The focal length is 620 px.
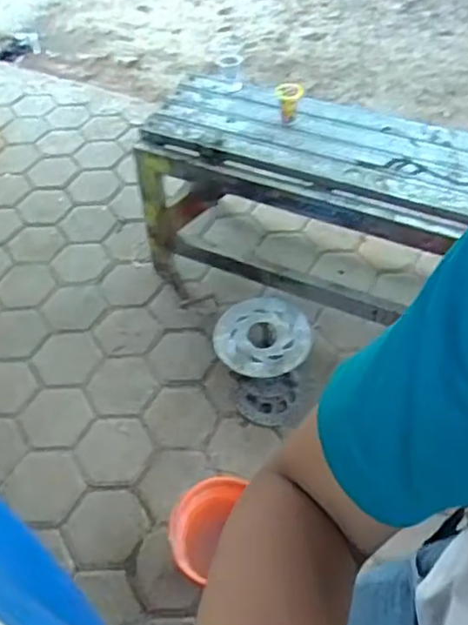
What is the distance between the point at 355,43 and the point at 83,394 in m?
1.791

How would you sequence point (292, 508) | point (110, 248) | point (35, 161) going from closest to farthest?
1. point (292, 508)
2. point (110, 248)
3. point (35, 161)

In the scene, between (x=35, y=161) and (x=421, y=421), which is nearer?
(x=421, y=421)

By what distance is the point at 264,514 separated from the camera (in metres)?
0.336

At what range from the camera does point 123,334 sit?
194.1cm

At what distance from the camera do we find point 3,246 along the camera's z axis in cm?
217.5

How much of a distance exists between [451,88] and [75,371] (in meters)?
1.675

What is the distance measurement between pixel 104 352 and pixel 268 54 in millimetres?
1485

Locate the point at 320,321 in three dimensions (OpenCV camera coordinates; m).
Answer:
(0.254, 0.026, 1.851)

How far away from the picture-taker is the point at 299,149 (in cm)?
157.2

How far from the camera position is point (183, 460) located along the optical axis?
1.647 m

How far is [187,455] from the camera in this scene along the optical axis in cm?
165.6

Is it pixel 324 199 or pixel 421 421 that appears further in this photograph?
pixel 324 199

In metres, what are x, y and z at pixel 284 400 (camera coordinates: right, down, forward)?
(0.135, 0.235, 1.685)

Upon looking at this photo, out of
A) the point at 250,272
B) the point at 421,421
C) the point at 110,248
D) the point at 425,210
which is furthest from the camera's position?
the point at 110,248

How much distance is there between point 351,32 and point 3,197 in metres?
1.569

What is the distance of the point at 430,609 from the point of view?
0.537 meters

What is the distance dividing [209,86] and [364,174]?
21.26 inches

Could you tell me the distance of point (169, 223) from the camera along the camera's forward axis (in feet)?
5.874

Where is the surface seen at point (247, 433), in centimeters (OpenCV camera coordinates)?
(3.4, 31.2, 163.6)

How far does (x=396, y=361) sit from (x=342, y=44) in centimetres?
254.2

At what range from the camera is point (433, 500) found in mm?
315

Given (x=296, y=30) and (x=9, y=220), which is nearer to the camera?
(x=9, y=220)
